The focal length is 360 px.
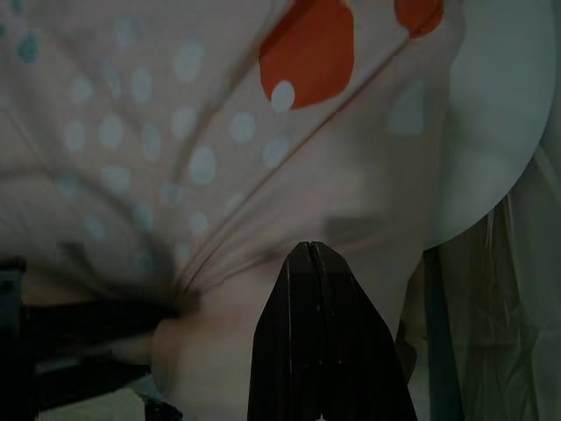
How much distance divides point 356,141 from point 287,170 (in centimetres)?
3.2

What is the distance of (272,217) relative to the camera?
0.502 feet

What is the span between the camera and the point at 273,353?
2.81 inches

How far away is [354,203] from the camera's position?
147 mm

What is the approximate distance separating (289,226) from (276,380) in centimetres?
8.9

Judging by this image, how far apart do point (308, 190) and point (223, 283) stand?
2.32 inches

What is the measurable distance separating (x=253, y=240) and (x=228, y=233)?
1.2 cm

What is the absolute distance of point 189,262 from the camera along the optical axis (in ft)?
0.565

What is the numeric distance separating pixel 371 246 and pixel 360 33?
8.6 cm

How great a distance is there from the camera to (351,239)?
0.488ft

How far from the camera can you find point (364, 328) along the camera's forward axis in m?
0.075

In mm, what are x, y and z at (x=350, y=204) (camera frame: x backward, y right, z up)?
(-147, 28, 0)

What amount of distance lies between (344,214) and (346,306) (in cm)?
7.2

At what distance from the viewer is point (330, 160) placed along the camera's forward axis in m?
0.148

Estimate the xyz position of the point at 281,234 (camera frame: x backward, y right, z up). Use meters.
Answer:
(-0.153, 0.000, -0.013)

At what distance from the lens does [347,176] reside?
147mm

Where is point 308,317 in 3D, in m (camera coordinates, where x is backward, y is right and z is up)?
(-0.076, 0.006, -0.024)

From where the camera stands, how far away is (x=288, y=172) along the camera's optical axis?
0.499 ft
